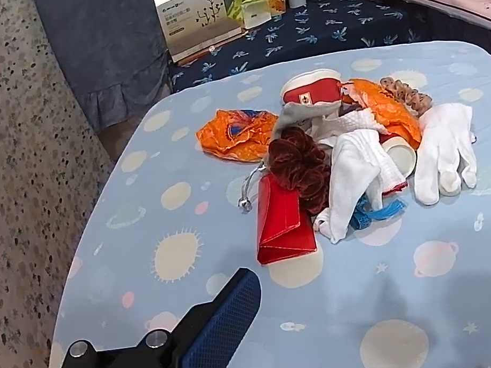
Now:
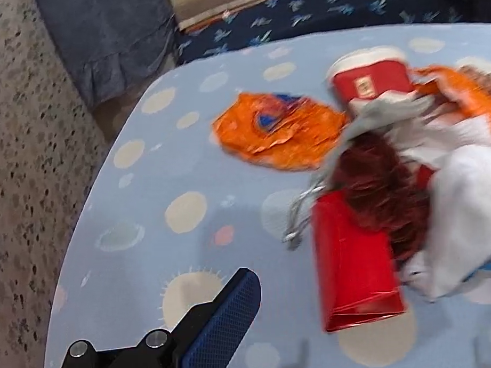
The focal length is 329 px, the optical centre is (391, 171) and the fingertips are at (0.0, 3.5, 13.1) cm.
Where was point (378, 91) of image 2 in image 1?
[313, 102]
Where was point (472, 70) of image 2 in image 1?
[390, 79]
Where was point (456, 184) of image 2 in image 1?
[337, 152]
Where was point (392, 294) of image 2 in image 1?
[302, 232]
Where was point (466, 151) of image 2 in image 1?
[351, 133]
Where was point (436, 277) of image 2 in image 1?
[332, 221]
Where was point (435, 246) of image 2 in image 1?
[331, 199]
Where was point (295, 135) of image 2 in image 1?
[253, 137]
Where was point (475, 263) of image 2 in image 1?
[353, 208]
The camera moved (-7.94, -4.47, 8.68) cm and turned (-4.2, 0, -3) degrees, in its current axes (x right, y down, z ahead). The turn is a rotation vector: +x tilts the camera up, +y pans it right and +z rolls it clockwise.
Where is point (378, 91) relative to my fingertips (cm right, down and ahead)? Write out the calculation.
Same point in image 1: (313, 102)
Lens distortion: small
With the camera's turn undone = (313, 102) rotated by (4.2, 0, 3) degrees = (316, 72)
Parallax in x = 316 - 378 = -62 px
Pixels from centre = 316 - 391 = -75 px
Depth = (focal length * move right - pixels from centre * move ahead) / parallax = (329 * (-7.94) - (-75) * 8.68) / (-62) = (-2612.26 - (-651)) / (-62) = -1961.26 / (-62) = 31.6 cm
Right of the camera = (x - centre x) * depth / focal length = (378 - 391) * 31.6 / 329 = -1.2 cm
Down from the camera = (y - centre y) * depth / focal length = (91 - 171) * 31.6 / 329 = -7.7 cm
From the fingertips = (right, down, depth) - fingertips = (-1.2, -7.7, 31.6) - (0.0, 3.5, 13.1) = (-1.2, -11.2, 18.5) cm
If I closed now, would that point be between the fingertips? no
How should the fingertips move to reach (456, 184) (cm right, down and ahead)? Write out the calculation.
Same point in image 1: (337, 152)
Lens distortion: small
With the camera's turn undone = (337, 152) rotated by (4.2, 0, 3) degrees = (338, 125)
Parallax in x = 338 - 456 = -118 px
Pixels from centre = 338 - 391 = -53 px
Depth = (focal length * move right - pixels from centre * move ahead) / parallax = (329 * (-7.94) - (-53) * 8.68) / (-118) = (-2612.26 - (-460.04)) / (-118) = -2152.22 / (-118) = 18.2 cm
Right of the camera = (x - centre x) * depth / focal length = (456 - 391) * 18.2 / 329 = 3.6 cm
Down from the camera = (y - centre y) * depth / focal length = (184 - 171) * 18.2 / 329 = 0.7 cm
From the fingertips = (right, down, depth) - fingertips = (3.6, 0.7, 18.2) - (0.0, 3.5, 13.1) = (3.6, -2.8, 5.1) cm
If I closed now, would that point be between the fingertips? no
